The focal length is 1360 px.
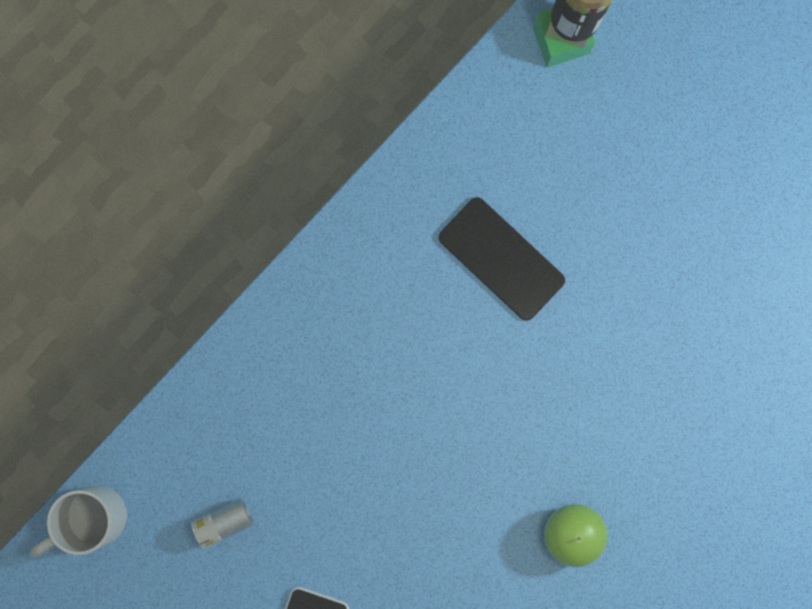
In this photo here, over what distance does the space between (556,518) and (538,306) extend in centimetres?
23.6

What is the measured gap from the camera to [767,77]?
5.106ft

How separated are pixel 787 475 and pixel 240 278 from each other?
39.17 inches

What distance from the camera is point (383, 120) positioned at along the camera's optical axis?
7.268 feet

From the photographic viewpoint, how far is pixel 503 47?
1559 mm

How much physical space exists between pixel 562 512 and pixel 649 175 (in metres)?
0.395

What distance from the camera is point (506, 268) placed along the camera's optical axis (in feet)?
5.032

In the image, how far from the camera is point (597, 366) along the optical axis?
1.534m

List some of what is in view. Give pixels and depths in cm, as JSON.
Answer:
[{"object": "phone", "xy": [501, 258], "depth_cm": 153.4}]

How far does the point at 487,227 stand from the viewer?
1.537 meters

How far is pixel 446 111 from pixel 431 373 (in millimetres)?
300

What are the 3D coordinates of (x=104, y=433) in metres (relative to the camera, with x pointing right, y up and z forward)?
(-0.484, -0.207, 2.182)

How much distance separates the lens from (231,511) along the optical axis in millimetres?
1494

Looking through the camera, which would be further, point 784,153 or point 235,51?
point 235,51

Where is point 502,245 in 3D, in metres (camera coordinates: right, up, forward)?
(0.109, 0.067, 1.535)

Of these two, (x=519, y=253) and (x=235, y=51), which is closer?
(x=519, y=253)

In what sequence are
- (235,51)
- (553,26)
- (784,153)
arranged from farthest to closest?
(235,51) > (784,153) > (553,26)

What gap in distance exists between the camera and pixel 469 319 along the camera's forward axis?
1538 millimetres
